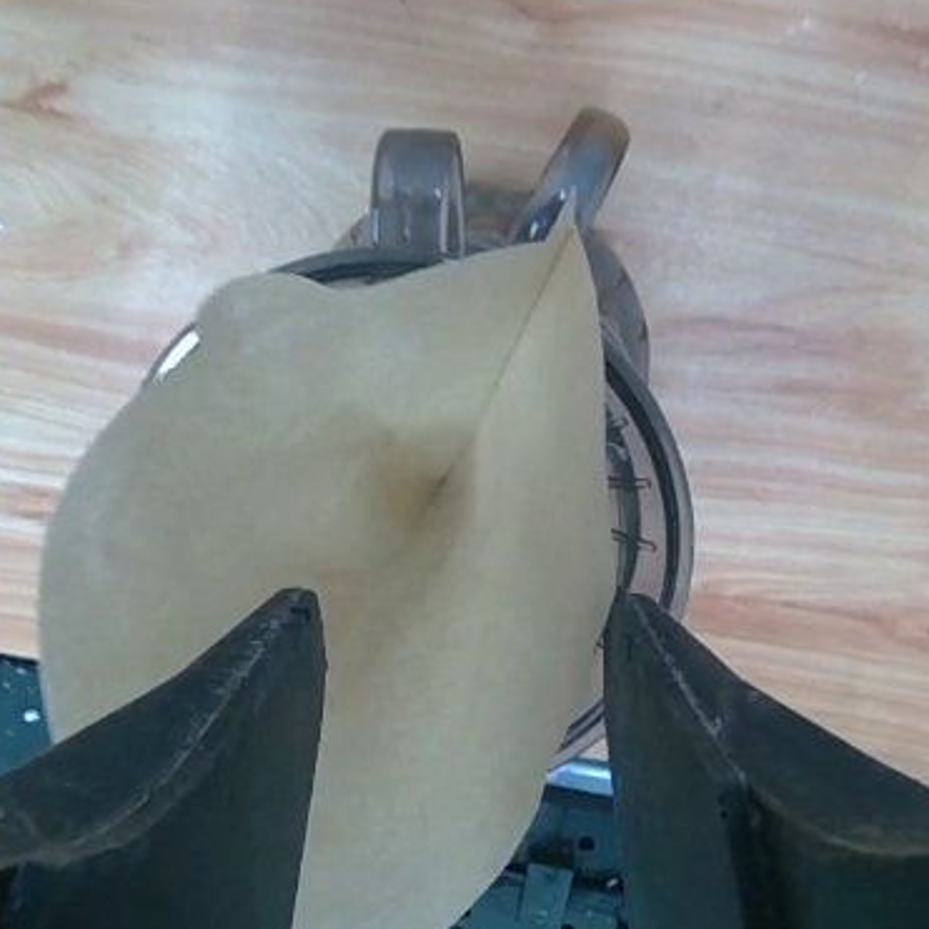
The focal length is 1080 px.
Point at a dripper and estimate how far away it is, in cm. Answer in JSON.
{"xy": [654, 499], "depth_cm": 19.5}
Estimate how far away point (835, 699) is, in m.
0.382
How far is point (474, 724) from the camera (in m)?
0.154
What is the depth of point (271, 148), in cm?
34.1
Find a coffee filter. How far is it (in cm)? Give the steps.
Location: (361, 487)
Opposite edges: (39, 625), (616, 581)
Span in the image = sqrt((616 - 39)^2 + (625 - 581)^2) = 579 px
Actual span: about 8.9 cm
Depth = focal length * actual span / span in the image = 1080 * 8.9 / 579 = 16.6 cm
